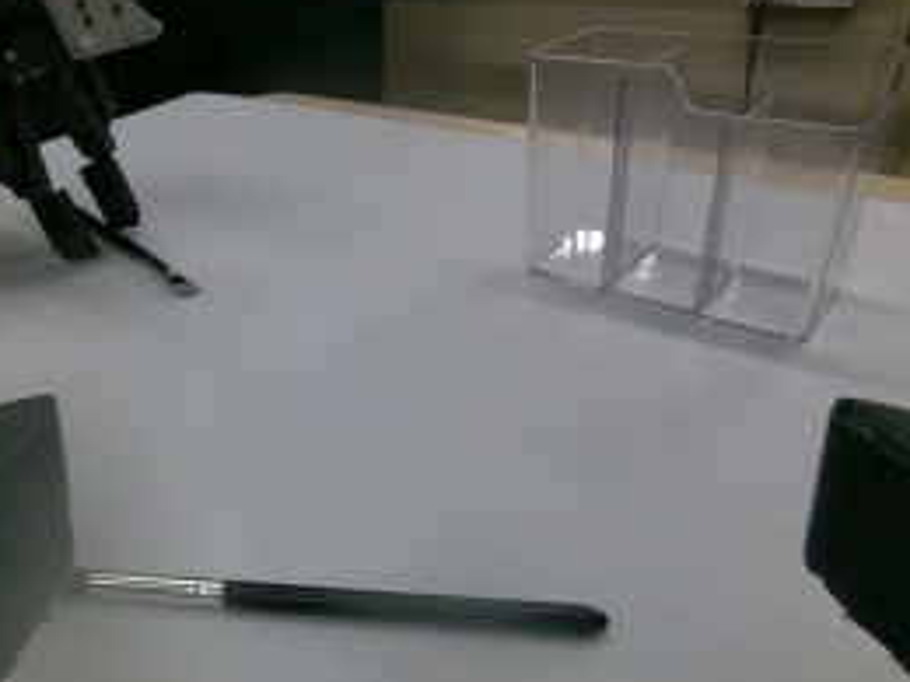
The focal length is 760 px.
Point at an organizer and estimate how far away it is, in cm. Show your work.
Position in the image: (705, 134)
Edges: (528, 169), (864, 193)
Apparent size = sqrt((864 - 528)^2 + (193 - 169)^2) = 337 px
Physical size ≈ 12.8 cm
Distance = focal length * physical size / apparent size = 760 * 12.8 / 337 = 28.9 cm
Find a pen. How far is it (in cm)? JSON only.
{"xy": [488, 613], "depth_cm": 20.1}
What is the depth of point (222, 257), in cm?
41.2
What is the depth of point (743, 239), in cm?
29.1
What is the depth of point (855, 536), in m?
0.085
